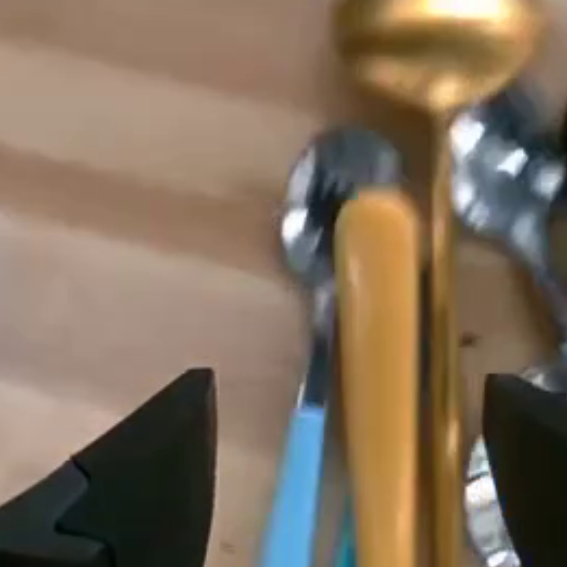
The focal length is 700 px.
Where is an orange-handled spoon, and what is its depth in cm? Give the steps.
Location: (370, 322)
Edge pixels: (342, 400), (418, 400)
Apparent size = 418 - 342 = 76 px
Actual size ≈ 1.8 cm
Distance from the camera = focal length · actual size / apparent size = 700 · 1.8 / 76 = 16.6 cm
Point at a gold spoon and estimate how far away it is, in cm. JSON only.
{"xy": [437, 18], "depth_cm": 16.9}
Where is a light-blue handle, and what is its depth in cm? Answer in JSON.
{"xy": [294, 518], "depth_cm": 17.5}
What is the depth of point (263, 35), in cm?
18.4
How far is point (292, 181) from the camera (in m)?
0.180
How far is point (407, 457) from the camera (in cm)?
16.7
